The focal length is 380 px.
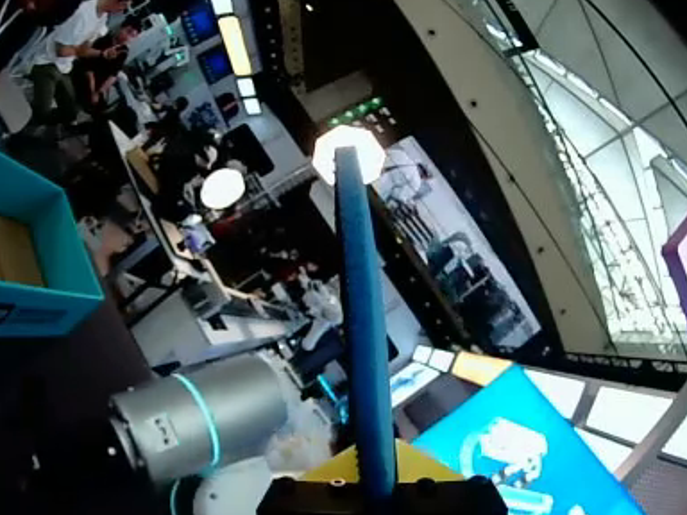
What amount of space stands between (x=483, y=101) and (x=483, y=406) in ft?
16.628

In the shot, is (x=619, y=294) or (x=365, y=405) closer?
(x=365, y=405)

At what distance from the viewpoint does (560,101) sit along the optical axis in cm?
433.4

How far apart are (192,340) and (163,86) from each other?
4.632 meters

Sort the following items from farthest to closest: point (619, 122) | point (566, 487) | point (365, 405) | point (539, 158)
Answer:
point (539, 158), point (619, 122), point (566, 487), point (365, 405)

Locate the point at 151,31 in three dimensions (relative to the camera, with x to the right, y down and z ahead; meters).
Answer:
(-2.774, -3.213, 4.122)

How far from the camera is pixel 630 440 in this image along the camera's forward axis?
85.05 inches

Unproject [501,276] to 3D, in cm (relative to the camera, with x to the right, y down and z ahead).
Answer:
(273.6, 29.4, 616.6)

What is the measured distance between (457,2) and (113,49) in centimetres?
477.1

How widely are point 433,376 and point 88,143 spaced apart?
604.4cm

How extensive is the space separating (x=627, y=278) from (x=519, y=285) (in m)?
2.099

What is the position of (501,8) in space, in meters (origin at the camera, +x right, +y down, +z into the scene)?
(1.962, -3.433, 3.950)

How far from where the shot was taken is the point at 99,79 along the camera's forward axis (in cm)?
238.3

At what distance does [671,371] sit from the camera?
10.499ft

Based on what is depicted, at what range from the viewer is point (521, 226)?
5593mm

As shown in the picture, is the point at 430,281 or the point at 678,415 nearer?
the point at 678,415

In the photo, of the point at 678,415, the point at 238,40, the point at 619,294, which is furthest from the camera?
the point at 238,40

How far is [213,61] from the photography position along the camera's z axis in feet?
19.438

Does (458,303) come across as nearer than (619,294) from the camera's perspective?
No

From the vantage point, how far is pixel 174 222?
2190mm

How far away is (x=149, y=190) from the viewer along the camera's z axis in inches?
78.93

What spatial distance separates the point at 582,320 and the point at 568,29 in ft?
14.958

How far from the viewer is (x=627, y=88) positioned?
3258mm
